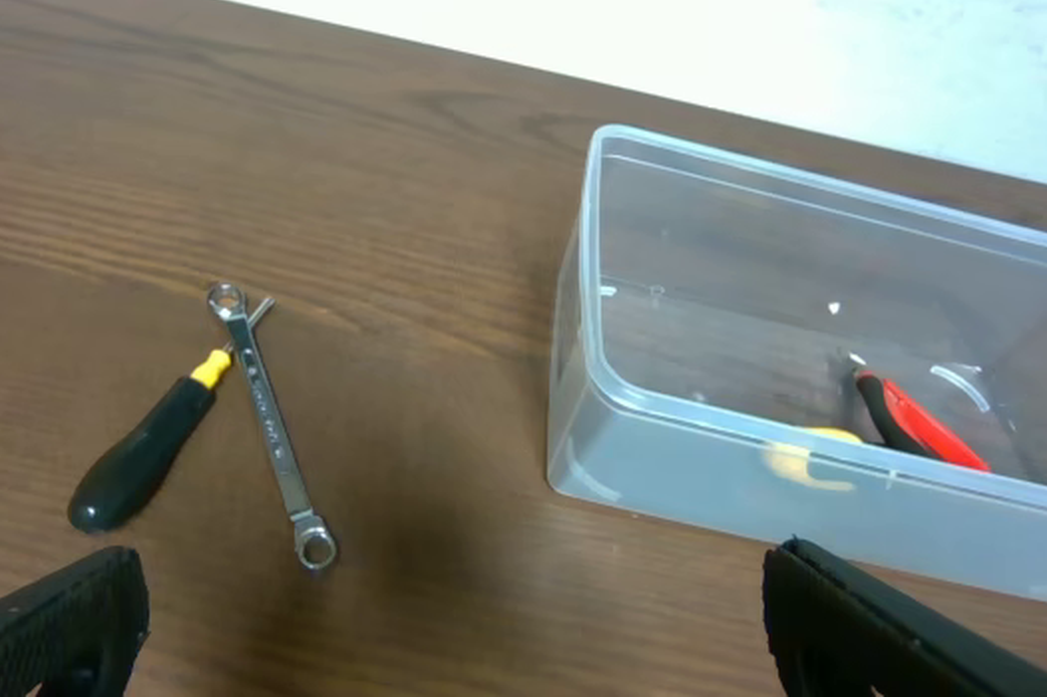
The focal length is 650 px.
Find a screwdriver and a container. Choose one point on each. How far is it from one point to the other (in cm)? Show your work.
Screwdriver: at (120, 484), depth ~ 26.5 cm
Container: at (761, 277), depth ~ 39.7 cm
Offset in the image plane ~ 34.0 cm
Depth offset = 39.7 - 26.5 = 13.2 cm
Distance = sqrt(offset in the image plane**2 + depth offset**2) = sqrt(34.0**2 + 13.2**2) = 36.5 cm
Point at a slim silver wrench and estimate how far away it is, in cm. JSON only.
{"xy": [225, 299], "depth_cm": 35.7}
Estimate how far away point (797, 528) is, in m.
0.295
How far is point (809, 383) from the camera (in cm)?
38.8
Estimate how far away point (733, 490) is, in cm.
27.2
